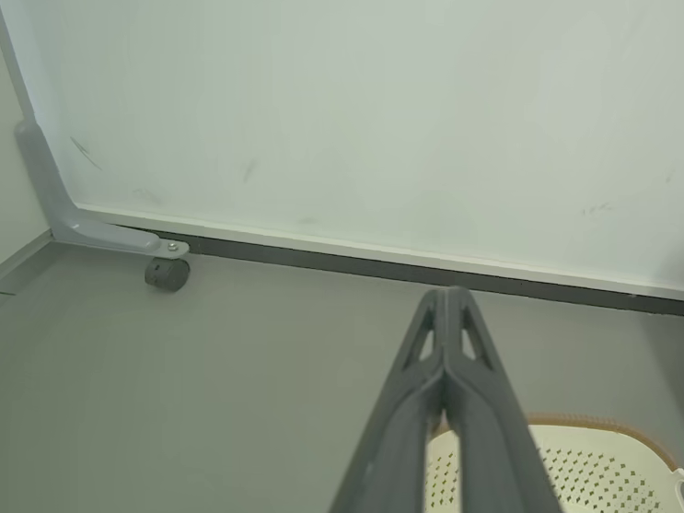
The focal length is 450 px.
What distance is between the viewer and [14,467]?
0.537 meters

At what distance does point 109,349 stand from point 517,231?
630mm

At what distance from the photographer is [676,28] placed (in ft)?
1.657

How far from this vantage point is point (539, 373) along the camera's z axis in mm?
643

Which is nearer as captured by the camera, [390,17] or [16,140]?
[390,17]

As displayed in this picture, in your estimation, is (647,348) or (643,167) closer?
(643,167)

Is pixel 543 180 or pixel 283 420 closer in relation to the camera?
pixel 283 420

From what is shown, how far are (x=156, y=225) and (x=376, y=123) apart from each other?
1.314 feet

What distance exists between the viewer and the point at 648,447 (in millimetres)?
399

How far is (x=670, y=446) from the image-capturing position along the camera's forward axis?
0.531m

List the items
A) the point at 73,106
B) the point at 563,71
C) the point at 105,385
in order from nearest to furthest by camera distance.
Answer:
the point at 563,71, the point at 105,385, the point at 73,106

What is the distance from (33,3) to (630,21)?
767mm

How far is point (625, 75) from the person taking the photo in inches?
21.60

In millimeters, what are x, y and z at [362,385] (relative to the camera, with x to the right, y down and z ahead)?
(30, 183, 630)

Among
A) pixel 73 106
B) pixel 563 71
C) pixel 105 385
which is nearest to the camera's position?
pixel 563 71

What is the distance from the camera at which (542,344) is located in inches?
27.11

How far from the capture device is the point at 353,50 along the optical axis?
0.611m

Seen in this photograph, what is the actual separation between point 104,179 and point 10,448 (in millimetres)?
411

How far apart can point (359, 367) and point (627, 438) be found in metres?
0.371

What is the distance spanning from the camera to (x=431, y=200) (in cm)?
70.5

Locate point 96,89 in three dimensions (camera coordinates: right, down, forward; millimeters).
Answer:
(-336, -232, 708)

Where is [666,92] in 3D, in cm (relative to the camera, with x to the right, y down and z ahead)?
(44.8, -23.5, 54.7)

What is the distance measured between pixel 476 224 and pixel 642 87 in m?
0.310
